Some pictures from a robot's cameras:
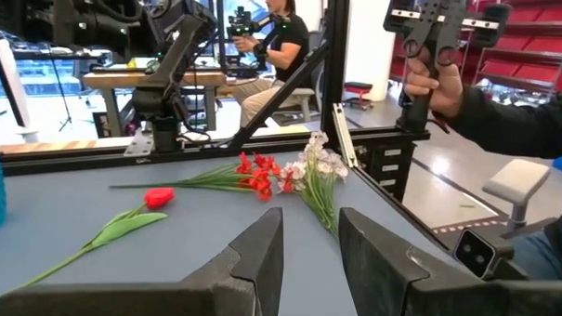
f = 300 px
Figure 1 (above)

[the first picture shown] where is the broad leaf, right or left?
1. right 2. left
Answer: 2
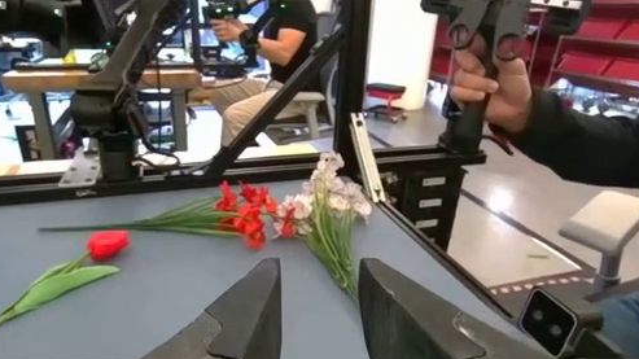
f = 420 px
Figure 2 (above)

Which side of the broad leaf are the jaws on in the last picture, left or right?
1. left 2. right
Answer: 2
